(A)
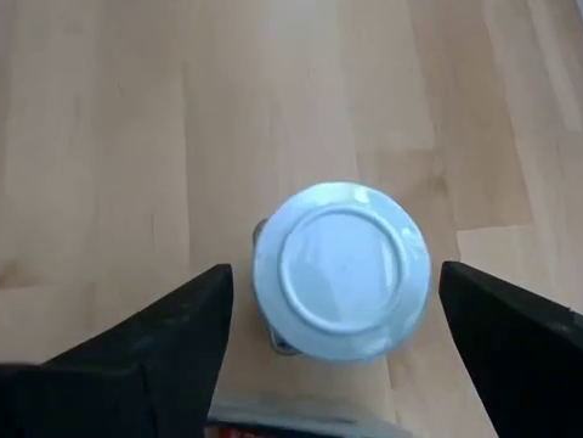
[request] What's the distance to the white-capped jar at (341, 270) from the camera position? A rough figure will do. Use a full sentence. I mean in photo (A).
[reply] Relative to the camera, the white-capped jar at (341, 270) sits at a depth of 97mm.
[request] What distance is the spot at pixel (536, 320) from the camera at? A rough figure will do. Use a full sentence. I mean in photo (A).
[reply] The range from the camera to the spot at pixel (536, 320) is 72mm.
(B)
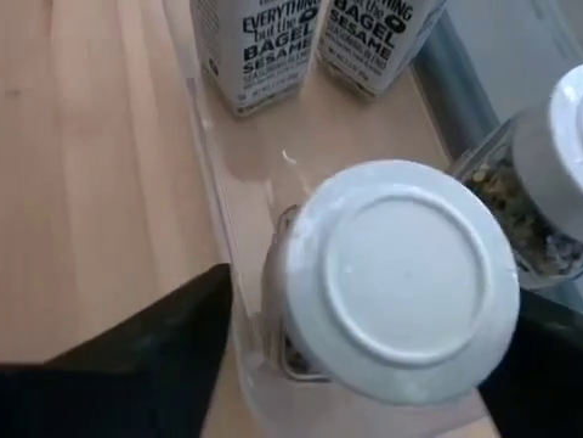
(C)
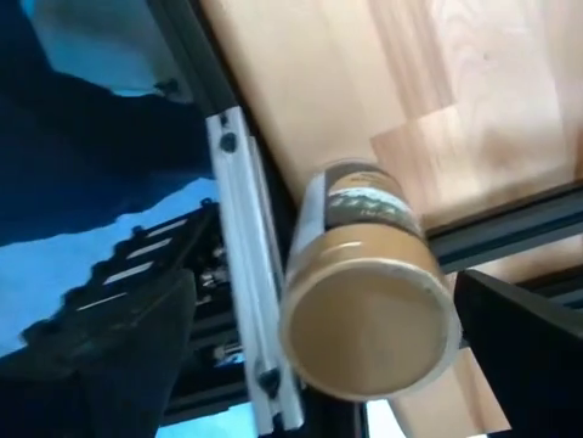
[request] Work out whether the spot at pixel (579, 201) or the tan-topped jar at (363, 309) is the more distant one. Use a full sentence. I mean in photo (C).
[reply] Comparing how far the spot at pixel (579, 201) and the tan-topped jar at (363, 309) are from the camera, the farther is the spot at pixel (579, 201).
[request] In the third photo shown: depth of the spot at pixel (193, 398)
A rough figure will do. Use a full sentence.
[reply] The distance from the camera to the spot at pixel (193, 398) is 291mm.
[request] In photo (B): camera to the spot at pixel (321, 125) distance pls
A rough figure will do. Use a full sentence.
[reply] From where the picture was taken, the spot at pixel (321, 125) is about 207mm away.
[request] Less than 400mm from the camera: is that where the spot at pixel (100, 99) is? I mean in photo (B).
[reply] Yes
